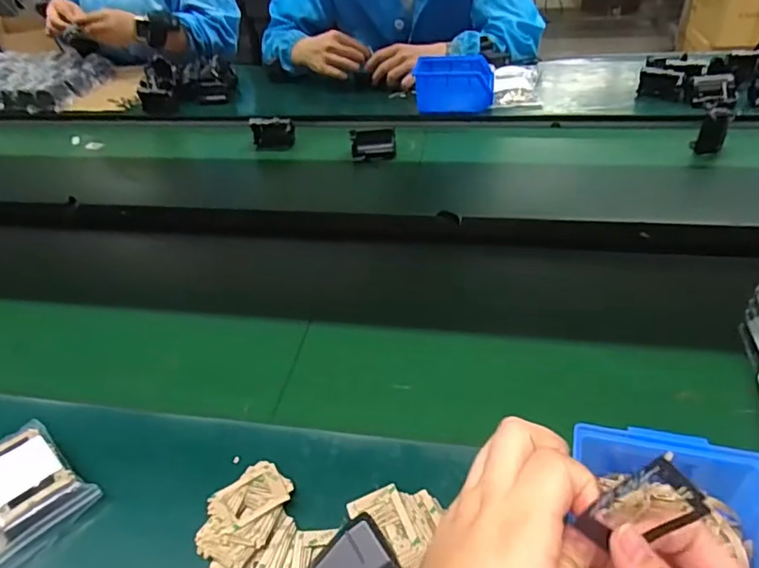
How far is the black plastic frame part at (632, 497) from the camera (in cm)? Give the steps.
Opposite edges: (593, 543), (691, 480)
Real span: about 5.2 cm
Apparent span = sqrt((691 - 593)^2 + (543 - 480)^2) = 117 px
Focal length: about 550 px
Depth = focal length * real span / apparent span = 550 * 5.2 / 117 = 24.4 cm
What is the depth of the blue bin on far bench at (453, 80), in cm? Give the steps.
Opposite edges: (414, 84), (493, 84)
Real span: about 14.2 cm
Apparent span = 493 - 414 = 79 px
Depth = focal length * real span / apparent span = 550 * 14.2 / 79 = 98.9 cm
